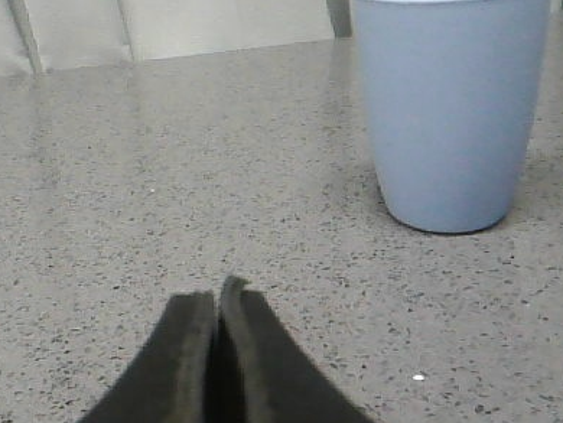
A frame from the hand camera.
distance from the blue cup @ (452, 98) to point (345, 45) (inches):
14.9
point (254, 357) range from camera (inches):
3.8
point (110, 72) distance from point (378, 33) (inches):
15.7
Euclidean distance point (345, 358) to point (238, 306) (inches):
5.6
point (120, 283) depth value (inches):
11.9
